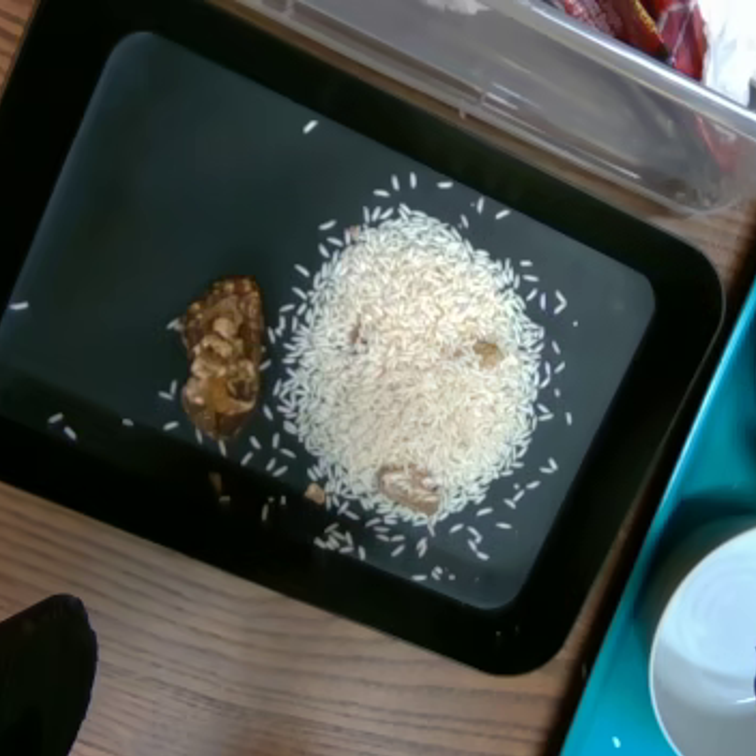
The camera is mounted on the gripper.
**Question:** what depth is the rice at pixel (x=411, y=299) at
**Answer:** 0.290 metres

**Question:** is the rice at pixel (x=411, y=299) thinner than 0.059 metres across
True or false?
**Answer:** False

**Question:** Can you tell how far the light small cup at pixel (x=754, y=568) is from the camera?
**Answer:** 0.316 metres

**Question:** Distance of the light small cup at pixel (x=754, y=568) relative to the rice at pixel (x=411, y=299)?
**Answer:** 0.197 metres

